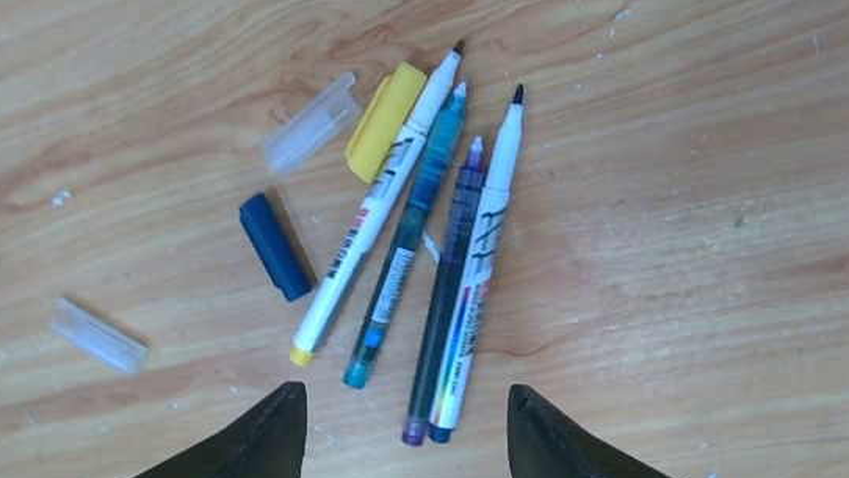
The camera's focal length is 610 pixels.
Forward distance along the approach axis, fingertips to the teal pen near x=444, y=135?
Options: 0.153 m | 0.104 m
0.104 m

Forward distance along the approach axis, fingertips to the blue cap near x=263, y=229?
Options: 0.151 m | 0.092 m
0.092 m

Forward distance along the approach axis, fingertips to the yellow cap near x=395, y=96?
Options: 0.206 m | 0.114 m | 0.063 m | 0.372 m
0.114 m

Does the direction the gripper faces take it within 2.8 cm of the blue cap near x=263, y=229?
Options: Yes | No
No

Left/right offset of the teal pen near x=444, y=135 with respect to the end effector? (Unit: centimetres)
Right 1.8 cm.

